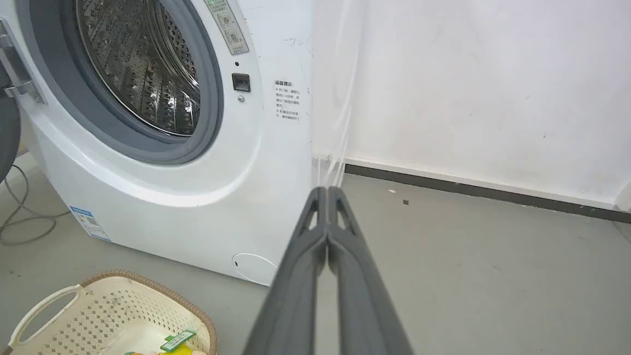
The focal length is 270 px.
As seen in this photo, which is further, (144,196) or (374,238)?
(374,238)

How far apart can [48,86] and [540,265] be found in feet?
3.795

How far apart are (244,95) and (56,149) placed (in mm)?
441

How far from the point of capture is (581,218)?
0.821 m

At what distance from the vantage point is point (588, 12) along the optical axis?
22.26 inches

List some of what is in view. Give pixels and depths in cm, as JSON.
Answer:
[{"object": "cream basket", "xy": [83, 324], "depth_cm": 48.1}]

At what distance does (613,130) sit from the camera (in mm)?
683

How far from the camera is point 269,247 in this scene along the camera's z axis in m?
0.513

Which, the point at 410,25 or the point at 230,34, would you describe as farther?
the point at 410,25

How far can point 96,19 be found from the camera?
476mm

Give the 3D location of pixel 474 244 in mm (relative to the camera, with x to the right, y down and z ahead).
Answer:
(451, 192, 745)

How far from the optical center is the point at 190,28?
1.050 feet

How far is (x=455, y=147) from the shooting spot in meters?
0.822

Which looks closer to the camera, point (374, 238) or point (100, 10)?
point (100, 10)

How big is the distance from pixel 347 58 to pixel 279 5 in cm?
29.1

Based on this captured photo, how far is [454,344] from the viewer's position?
0.542 meters

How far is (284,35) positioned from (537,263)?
846mm

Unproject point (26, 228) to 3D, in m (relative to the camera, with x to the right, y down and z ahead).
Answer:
(-0.853, 0.150, 0.766)
